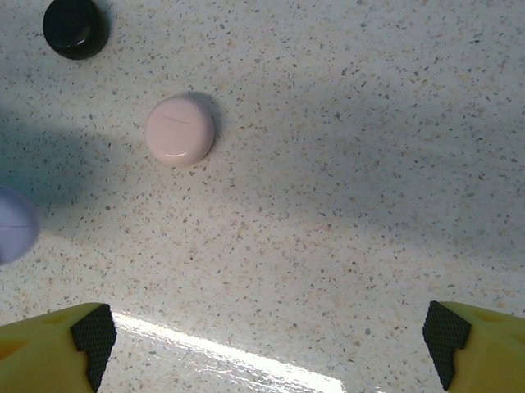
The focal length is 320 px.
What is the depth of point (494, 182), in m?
0.201
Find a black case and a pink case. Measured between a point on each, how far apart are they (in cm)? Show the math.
Black case: at (76, 27), depth ~ 24.0 cm
Pink case: at (179, 130), depth ~ 21.7 cm
Gap in the image plane ~ 11.9 cm
Depth gap = 24.0 - 21.7 = 2.3 cm
Straight-line distance = sqrt(gap in the image plane**2 + depth gap**2) = sqrt(11.9**2 + 2.3**2) = 12.1 cm
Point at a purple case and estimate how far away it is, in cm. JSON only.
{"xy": [12, 223], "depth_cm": 16.7}
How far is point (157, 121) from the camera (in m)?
0.220
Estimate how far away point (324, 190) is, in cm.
21.7
